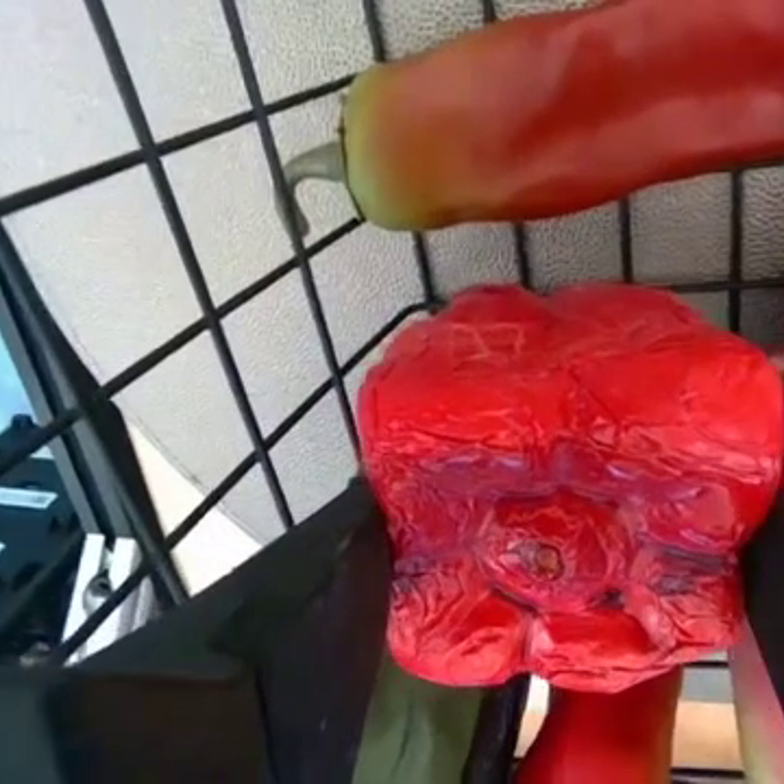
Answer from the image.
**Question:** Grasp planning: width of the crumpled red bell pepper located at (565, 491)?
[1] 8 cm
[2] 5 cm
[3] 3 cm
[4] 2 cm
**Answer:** 2

